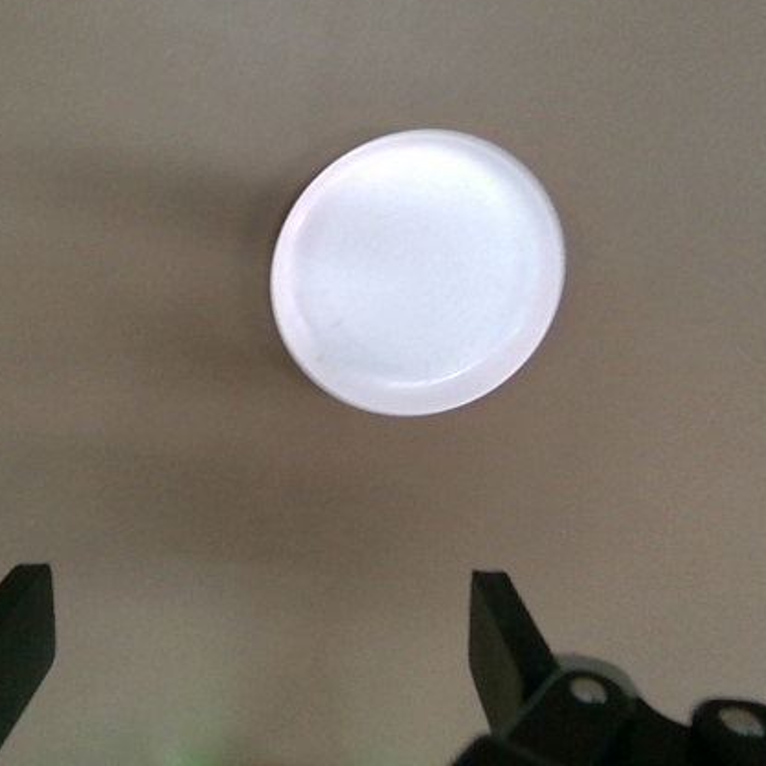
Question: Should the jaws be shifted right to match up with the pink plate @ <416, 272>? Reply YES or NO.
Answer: YES

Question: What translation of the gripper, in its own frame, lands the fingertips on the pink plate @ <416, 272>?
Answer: 80 mm to the right, then 60 mm up, then 309 mm forward

